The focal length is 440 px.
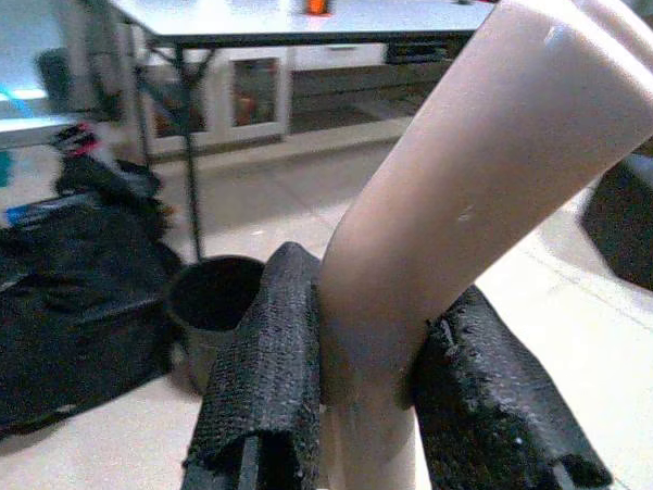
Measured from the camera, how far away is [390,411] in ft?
0.27

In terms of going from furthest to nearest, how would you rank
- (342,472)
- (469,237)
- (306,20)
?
(306,20) > (342,472) > (469,237)

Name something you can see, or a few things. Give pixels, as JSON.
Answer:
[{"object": "cream dustpan handle", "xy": [484, 174]}]

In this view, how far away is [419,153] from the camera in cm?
6.3

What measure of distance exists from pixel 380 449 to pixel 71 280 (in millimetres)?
958

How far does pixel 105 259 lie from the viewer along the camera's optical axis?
98.0cm

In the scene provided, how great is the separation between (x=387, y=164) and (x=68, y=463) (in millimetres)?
1023

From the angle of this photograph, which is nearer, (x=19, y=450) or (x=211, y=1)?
(x=19, y=450)

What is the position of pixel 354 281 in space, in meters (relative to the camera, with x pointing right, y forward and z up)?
(0.004, 0.070, -0.006)

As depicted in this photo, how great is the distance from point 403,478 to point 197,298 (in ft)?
3.10

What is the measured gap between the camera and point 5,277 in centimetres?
83.0

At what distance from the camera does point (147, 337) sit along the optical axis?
0.93m

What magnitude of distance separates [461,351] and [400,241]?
18mm

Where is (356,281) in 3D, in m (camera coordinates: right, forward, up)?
(0.005, 0.069, -0.006)

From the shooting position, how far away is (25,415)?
0.85m

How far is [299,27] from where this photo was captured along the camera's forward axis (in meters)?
1.06

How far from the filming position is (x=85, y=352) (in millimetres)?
866

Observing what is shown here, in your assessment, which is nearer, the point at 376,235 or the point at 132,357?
the point at 376,235
